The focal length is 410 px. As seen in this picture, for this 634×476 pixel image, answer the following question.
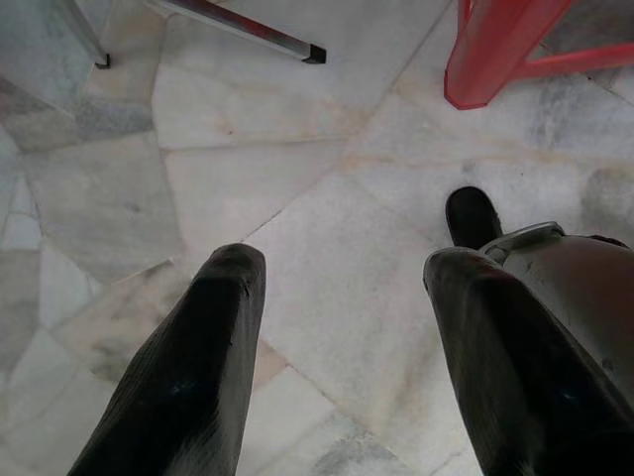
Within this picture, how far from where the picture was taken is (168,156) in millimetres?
724

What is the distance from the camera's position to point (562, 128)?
0.601 meters

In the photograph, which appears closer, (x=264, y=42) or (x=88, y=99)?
(x=264, y=42)

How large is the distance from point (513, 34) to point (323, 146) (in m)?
0.336

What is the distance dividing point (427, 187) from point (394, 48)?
0.223 m

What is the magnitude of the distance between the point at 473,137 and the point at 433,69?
120 mm

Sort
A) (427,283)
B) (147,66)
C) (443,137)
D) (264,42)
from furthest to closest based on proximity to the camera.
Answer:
(147,66) > (443,137) > (264,42) > (427,283)

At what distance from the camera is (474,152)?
623 mm

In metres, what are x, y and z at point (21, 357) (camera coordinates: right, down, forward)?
(-0.647, 0.253, 0.868)

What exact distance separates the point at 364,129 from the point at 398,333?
1.103 feet

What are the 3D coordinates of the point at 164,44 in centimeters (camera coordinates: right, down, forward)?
(-27.5, -34.2, 70.4)

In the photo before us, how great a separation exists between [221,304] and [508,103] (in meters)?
0.654

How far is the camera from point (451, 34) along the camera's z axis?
611 mm

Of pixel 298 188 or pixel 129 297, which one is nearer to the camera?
pixel 298 188

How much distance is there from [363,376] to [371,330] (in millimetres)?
82

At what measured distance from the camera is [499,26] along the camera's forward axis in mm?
381

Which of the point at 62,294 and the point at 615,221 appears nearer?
the point at 615,221

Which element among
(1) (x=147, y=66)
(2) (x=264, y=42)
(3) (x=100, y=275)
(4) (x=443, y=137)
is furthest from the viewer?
(3) (x=100, y=275)

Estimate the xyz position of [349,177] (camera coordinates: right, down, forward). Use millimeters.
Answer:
(44, -102, 661)

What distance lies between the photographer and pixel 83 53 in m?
0.744

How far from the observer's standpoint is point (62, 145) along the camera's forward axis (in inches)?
30.54

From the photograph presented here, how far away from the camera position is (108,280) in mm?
784

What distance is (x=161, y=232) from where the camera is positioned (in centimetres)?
74.4
